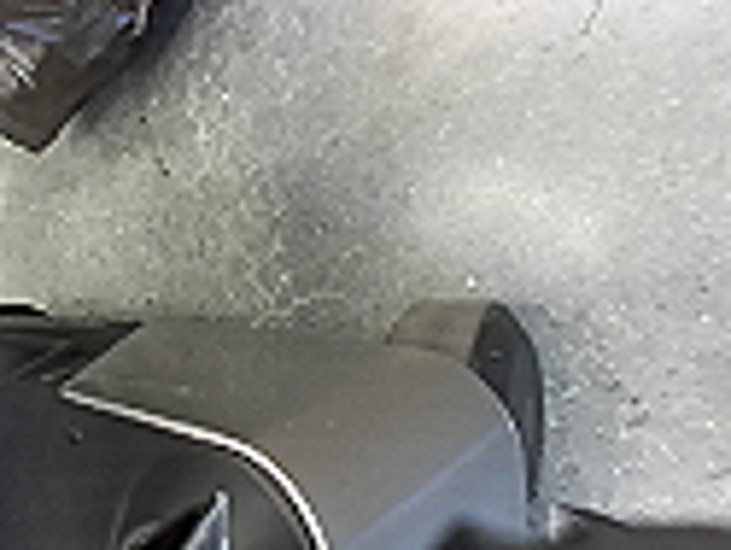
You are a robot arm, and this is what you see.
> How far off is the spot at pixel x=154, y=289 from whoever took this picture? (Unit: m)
It's about 0.569 meters away.
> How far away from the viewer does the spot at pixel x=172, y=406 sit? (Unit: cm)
Roughly 19.6 centimeters from the viewpoint.
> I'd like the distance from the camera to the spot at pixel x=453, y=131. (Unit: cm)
Roughly 40.2 centimeters.
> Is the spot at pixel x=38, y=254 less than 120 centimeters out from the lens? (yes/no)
Yes
